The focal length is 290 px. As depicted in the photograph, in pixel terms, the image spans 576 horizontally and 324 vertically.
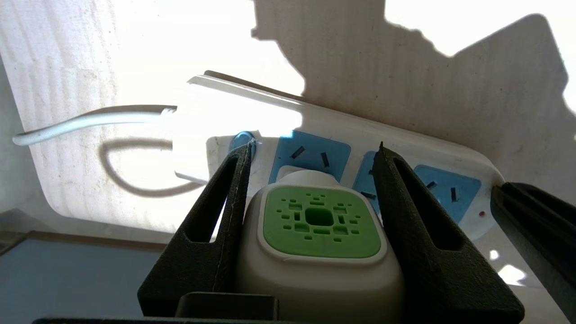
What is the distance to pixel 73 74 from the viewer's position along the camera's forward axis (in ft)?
0.570

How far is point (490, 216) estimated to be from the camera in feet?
0.510

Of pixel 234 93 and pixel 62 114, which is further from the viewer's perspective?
pixel 62 114

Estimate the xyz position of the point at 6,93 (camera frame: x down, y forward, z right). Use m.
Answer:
(-0.045, 0.181, -0.177)

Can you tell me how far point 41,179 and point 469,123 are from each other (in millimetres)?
293

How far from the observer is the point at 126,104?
0.180 metres

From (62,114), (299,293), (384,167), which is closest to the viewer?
(299,293)

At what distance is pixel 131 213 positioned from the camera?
0.217 metres

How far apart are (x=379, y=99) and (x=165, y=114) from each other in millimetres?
126

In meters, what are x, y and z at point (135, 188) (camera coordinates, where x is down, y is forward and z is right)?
(0.016, 0.205, -0.109)

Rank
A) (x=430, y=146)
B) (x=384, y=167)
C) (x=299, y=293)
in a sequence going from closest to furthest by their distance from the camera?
(x=299, y=293) < (x=384, y=167) < (x=430, y=146)

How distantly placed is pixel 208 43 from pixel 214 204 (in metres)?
0.109

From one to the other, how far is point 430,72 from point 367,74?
35 millimetres

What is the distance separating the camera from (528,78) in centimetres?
15.9

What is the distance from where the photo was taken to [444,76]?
161mm

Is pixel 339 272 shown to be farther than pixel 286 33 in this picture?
No

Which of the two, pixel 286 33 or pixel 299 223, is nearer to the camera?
pixel 299 223

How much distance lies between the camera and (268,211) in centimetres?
8.5

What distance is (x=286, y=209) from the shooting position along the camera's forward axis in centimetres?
8.6

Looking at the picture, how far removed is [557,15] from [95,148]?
0.276 meters

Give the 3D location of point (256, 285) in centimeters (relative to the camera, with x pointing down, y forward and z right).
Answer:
(2.9, 7.0, -0.8)

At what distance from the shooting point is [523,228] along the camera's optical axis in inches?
4.92

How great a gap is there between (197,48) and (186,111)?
0.040 metres
